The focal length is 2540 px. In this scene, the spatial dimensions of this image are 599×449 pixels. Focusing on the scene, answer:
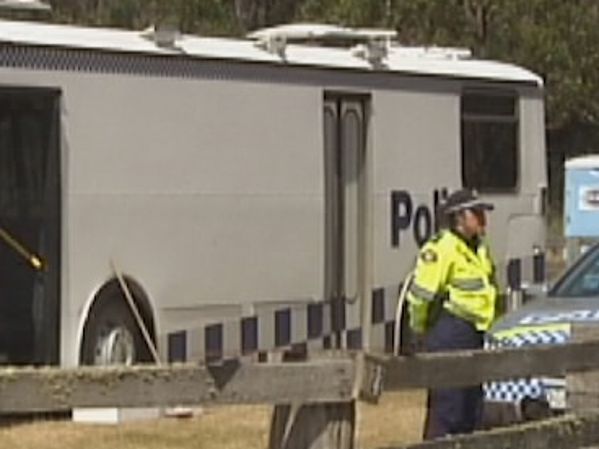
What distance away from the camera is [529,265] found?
2562 centimetres

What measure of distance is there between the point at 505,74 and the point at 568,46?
2636 centimetres

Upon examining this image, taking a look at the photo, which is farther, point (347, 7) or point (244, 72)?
point (347, 7)

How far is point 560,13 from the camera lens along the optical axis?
51.6 m

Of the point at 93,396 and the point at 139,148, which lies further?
the point at 139,148

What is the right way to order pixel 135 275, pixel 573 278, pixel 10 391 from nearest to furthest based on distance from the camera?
pixel 10 391 < pixel 573 278 < pixel 135 275

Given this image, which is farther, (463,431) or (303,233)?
(303,233)

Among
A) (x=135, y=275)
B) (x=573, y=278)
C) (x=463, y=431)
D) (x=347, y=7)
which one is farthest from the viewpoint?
(x=347, y=7)

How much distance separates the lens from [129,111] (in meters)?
19.2

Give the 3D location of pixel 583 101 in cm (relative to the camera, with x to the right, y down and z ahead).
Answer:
(606, -263, 5415)

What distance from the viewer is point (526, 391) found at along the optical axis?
14028mm

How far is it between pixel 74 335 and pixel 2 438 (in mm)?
1658

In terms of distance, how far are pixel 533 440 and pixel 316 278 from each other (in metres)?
12.5

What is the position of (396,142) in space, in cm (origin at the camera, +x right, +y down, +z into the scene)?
(88, -75, 2308)

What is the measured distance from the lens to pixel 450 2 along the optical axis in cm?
5008

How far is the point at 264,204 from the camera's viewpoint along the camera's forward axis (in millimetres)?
21053

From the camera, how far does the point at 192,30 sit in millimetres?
52226

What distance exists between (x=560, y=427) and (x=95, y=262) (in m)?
9.38

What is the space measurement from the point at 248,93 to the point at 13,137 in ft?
10.4

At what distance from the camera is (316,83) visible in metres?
22.0

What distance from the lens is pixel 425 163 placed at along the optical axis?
77.3 ft

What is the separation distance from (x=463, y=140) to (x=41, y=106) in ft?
23.4

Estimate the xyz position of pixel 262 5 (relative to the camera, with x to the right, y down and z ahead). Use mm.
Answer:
(-784, -4698, 54645)
